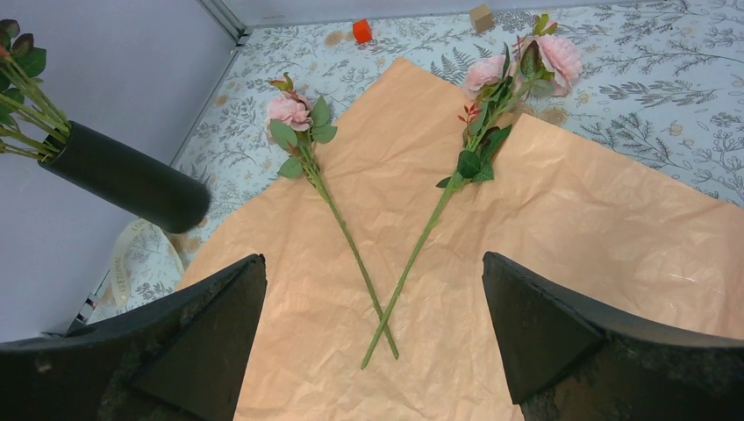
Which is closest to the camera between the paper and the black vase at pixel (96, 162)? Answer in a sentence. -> It looks like the paper is nearer.
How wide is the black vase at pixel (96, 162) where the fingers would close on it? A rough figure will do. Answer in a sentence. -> It's about 0.08 meters across.
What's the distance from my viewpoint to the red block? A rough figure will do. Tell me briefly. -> Approximately 0.63 meters.
